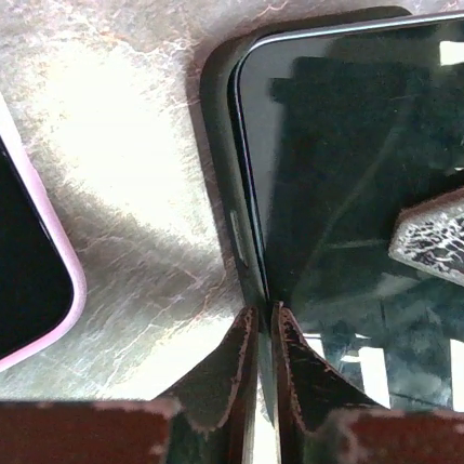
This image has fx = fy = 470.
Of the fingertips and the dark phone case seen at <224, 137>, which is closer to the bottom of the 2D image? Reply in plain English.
The fingertips are nearer the bottom of the 2D image than the dark phone case seen at <224, 137>.
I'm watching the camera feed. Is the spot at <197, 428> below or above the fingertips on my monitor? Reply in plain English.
The spot at <197, 428> appears below the fingertips in the photo.
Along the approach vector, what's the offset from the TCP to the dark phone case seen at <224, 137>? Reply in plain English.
In the gripper's forward direction, the gap from the tips to the dark phone case seen at <224, 137> measures 2.2 centimeters.
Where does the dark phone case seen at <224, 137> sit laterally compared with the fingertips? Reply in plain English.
Compared with the fingertips, the dark phone case seen at <224, 137> sits off to the side by 1.0 centimeters left.
